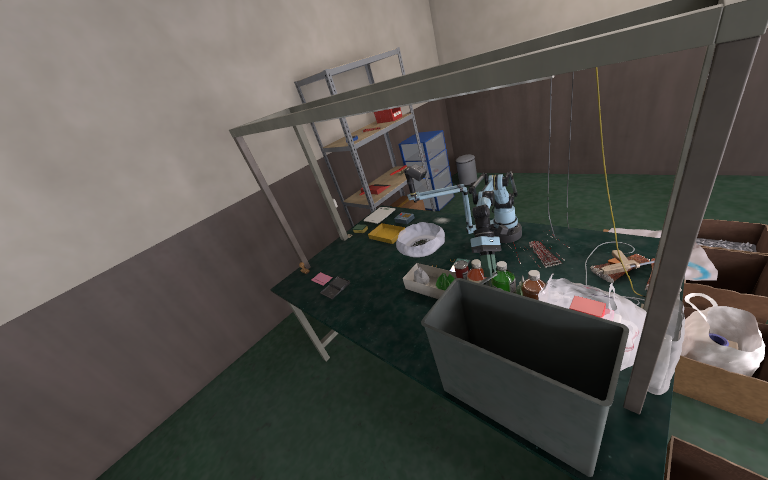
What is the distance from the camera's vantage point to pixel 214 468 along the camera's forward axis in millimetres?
1741

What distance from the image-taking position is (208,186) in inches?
82.43

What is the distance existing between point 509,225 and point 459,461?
47.46 inches

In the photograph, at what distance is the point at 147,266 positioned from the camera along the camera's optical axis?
1914mm

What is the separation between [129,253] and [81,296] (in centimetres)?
32.8

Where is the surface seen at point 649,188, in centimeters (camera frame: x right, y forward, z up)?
(258.5, 281.1, 50.1)

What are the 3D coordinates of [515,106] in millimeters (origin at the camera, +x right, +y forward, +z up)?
(1577, 3462, 1601)

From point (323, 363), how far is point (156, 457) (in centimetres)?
119.7

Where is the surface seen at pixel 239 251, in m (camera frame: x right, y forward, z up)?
(-1.164, 2.327, -0.093)

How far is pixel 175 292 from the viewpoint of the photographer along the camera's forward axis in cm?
205.4

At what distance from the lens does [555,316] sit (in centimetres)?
74.5

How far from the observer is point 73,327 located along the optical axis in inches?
67.25

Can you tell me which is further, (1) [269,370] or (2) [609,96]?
(2) [609,96]

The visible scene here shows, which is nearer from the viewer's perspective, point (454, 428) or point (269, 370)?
point (454, 428)

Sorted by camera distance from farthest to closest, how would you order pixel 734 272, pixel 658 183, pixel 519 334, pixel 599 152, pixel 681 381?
pixel 599 152 → pixel 658 183 → pixel 734 272 → pixel 681 381 → pixel 519 334

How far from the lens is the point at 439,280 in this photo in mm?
1340

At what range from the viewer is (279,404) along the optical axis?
6.495 feet

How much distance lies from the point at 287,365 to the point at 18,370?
1440mm

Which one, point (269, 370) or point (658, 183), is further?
point (658, 183)

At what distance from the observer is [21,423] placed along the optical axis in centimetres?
162.1

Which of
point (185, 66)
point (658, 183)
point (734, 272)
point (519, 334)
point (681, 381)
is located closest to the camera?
point (519, 334)

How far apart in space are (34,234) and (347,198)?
2134 mm

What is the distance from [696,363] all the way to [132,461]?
3270mm
